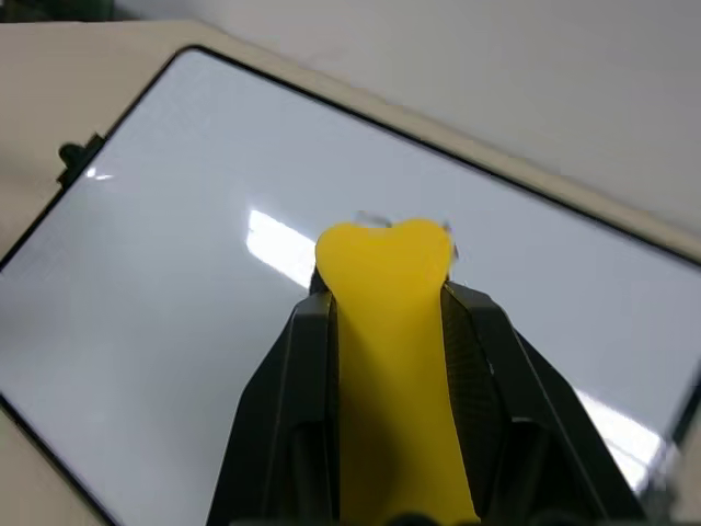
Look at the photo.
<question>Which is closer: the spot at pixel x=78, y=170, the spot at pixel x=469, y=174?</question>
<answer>spot at pixel x=469, y=174</answer>
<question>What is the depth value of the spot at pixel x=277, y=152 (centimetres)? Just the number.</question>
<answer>21</answer>
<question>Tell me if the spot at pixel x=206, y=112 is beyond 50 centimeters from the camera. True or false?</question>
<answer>false</answer>
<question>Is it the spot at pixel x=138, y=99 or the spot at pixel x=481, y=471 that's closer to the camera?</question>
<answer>spot at pixel x=481, y=471</answer>
